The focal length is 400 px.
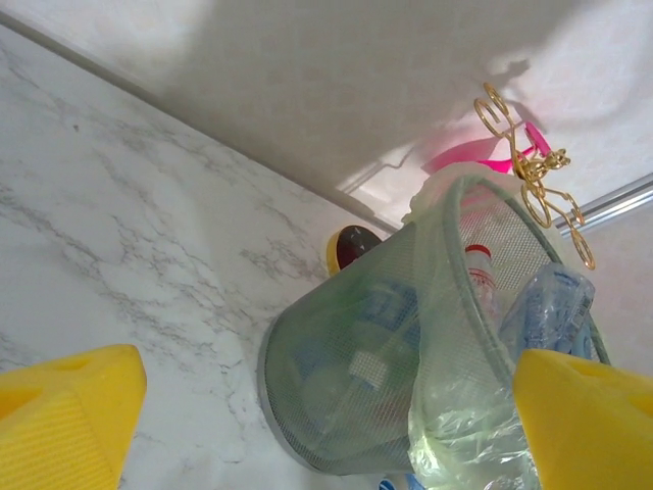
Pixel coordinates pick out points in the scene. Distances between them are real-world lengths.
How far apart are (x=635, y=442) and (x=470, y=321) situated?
0.200m

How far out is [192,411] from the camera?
385 millimetres

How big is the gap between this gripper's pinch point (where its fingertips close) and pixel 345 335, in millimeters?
264

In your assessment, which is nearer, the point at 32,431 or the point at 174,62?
the point at 32,431

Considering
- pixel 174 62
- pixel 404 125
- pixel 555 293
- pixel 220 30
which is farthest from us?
pixel 404 125

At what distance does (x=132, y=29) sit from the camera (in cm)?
46.3

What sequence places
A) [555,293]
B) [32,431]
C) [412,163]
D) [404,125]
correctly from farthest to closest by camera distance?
[412,163]
[404,125]
[555,293]
[32,431]

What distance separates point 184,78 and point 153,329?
32.5 cm

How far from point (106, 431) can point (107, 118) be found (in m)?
0.478

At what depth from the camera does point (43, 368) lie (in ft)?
0.262

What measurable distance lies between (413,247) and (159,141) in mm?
365

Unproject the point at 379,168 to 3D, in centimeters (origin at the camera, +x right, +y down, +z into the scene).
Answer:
(9.1, -12.5, 67.2)

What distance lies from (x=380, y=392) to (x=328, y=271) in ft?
0.967

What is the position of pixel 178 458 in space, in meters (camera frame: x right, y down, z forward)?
(-0.133, 0.196, 0.359)

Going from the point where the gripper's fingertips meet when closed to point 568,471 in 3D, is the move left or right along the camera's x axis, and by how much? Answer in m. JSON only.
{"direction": "right", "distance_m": 0.045}

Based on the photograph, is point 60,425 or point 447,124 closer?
point 60,425

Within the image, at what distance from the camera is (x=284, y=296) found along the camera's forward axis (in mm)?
529

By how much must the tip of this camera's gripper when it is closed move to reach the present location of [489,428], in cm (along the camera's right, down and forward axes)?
(10.1, 8.5, 15.0)

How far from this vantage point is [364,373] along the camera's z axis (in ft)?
1.104

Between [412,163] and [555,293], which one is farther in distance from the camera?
[412,163]

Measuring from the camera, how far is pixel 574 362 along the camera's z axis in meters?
0.083

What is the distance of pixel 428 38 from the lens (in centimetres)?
48.0

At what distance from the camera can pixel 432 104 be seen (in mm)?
563

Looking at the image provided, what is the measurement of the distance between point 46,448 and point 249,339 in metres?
0.408

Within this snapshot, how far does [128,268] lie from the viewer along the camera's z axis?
406 millimetres

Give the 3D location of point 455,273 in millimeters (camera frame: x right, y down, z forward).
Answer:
(87, 20, 265)

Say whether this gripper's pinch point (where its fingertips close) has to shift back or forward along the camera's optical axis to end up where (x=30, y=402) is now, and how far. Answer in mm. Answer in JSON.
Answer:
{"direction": "back", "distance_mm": 26}
